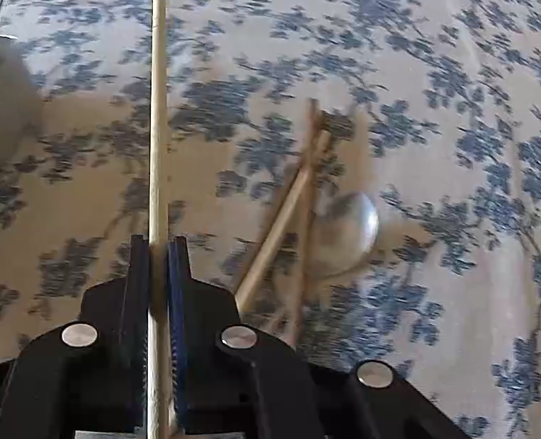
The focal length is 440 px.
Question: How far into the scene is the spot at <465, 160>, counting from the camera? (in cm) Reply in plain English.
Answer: The spot at <465, 160> has a depth from the camera of 25 centimetres.

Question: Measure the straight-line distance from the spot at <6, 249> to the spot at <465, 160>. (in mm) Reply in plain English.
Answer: Between the spot at <6, 249> and the spot at <465, 160>, the distance is 270 millimetres.

